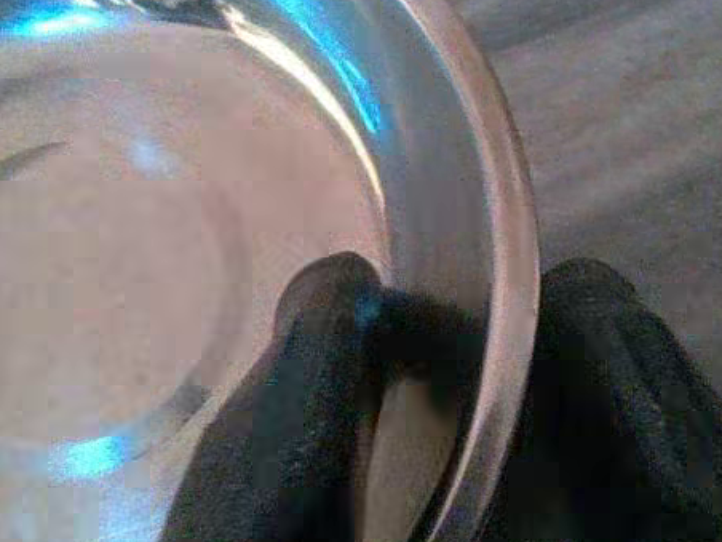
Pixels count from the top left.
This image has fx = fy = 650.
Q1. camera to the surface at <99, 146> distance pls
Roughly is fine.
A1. Approximately 133 mm.

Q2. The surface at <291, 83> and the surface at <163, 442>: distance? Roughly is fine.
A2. Approximately 71 mm.

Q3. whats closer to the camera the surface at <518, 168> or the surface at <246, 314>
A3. The surface at <518, 168>.

